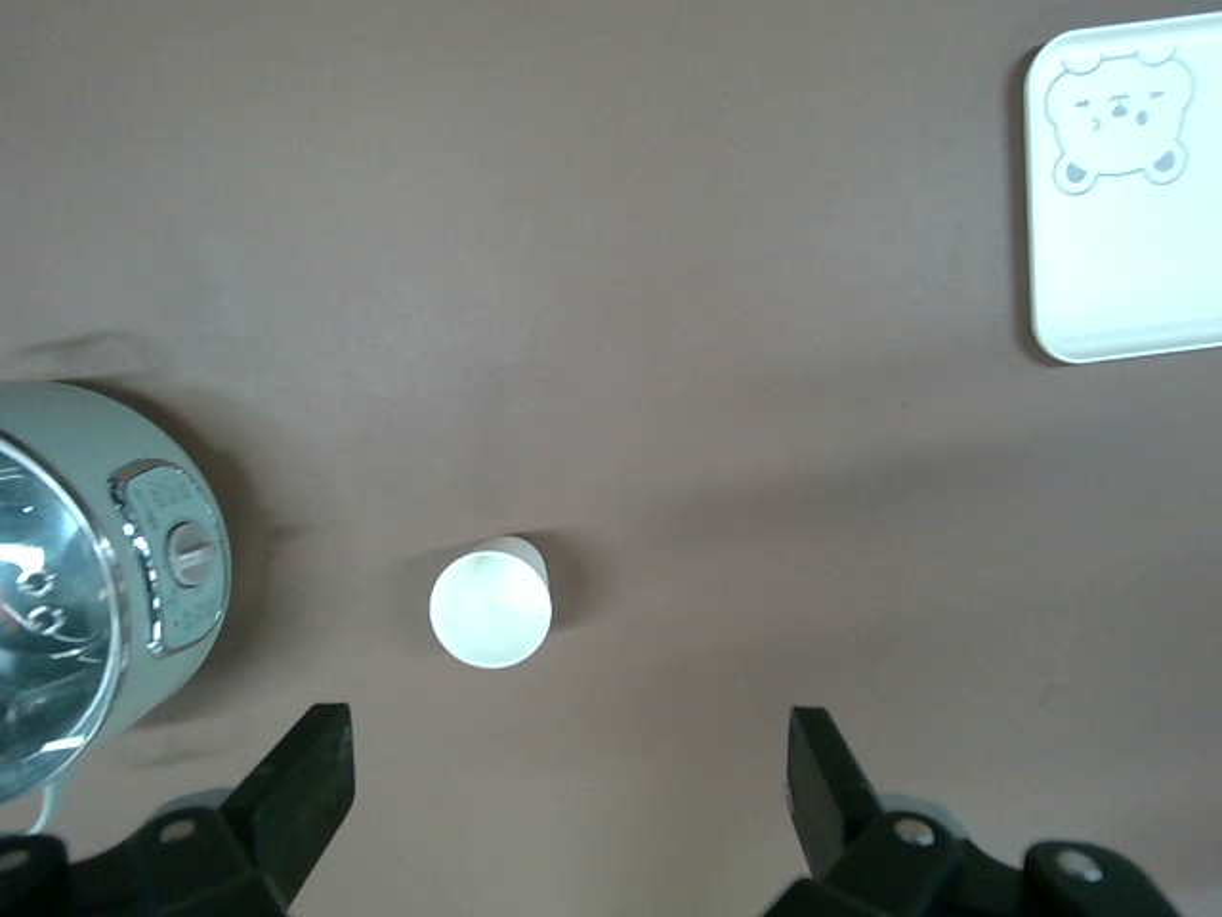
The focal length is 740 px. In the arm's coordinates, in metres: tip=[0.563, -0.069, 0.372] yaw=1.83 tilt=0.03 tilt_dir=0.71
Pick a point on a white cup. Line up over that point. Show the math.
White cup: pixel (489, 606)
Spot straight below the gripper: (596, 492)
Error right in the picture ≈ -0.069 m
Error up in the picture ≈ -0.062 m
Picture right, in the arm's axes = (cos(yaw), sin(yaw)) = (cos(1.83), sin(1.83)) = (-0.256, 0.967)
Picture up, in the arm's axes = (-sin(yaw), cos(yaw)) = (-0.967, -0.256)
Move = error right × picture right + error up × picture up = -0.069 × (-0.256, 0.967) + (-0.062) × (-0.967, -0.256) = (0.078, -0.051) m
New position = tip + move = (0.563, -0.069) + (0.078, -0.051) = (0.641, -0.120) m
Length of the move = √(0.078² + (-0.051)²) = 0.093 m
Lined up to begin with (within 0.02 m)? 0.093 ≥ 0.02, so no
